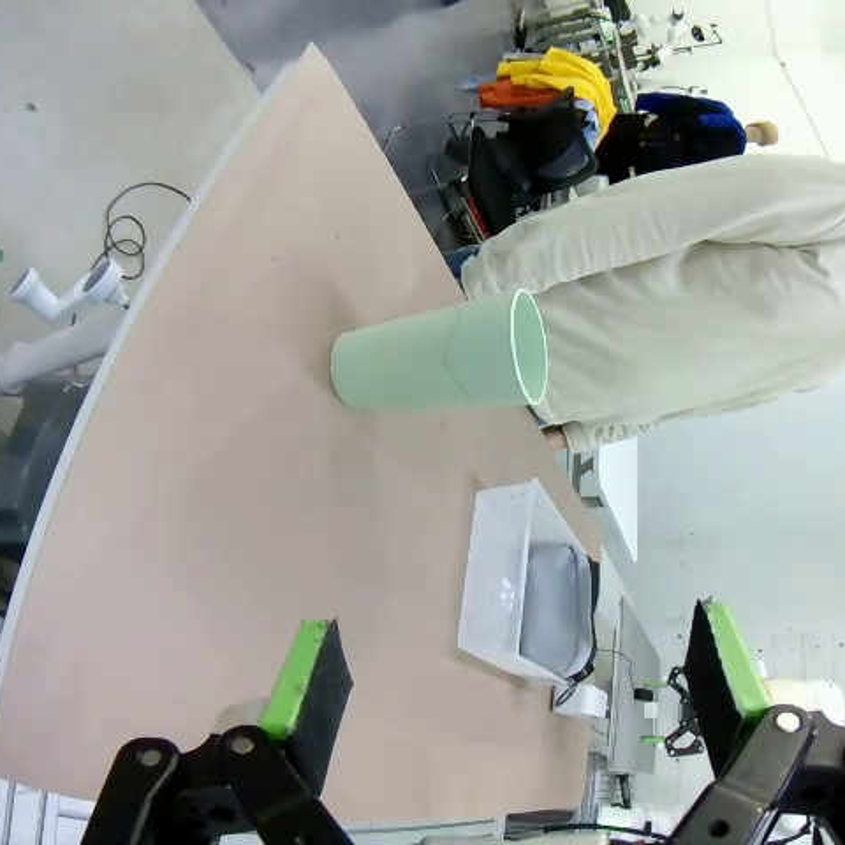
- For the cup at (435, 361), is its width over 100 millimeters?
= Nope.
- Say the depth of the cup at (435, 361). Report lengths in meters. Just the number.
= 0.456
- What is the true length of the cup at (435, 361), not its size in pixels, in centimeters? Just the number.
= 17.5
